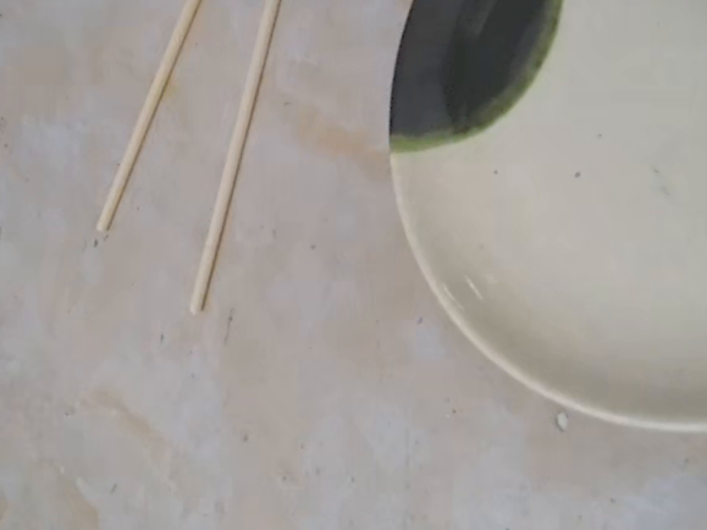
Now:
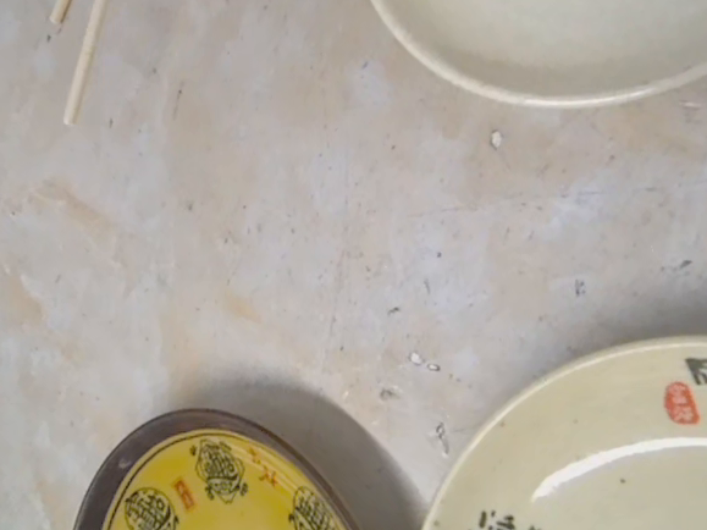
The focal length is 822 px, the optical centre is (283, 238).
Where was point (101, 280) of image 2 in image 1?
[158, 498]
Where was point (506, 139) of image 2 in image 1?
[573, 421]
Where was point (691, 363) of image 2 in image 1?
out of view
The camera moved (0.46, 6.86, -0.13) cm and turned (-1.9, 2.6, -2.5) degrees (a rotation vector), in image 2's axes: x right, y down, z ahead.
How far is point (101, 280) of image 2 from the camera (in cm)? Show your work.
Same point in image 1: (158, 498)
Lens distortion: small, but non-square pixels can throw off triangulation
Depth by eye ~ 33.7 cm
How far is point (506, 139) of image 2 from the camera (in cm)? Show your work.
Same point in image 1: (573, 421)
Lens distortion: small, but non-square pixels can throw off triangulation
Depth by eye ~ 23.3 cm
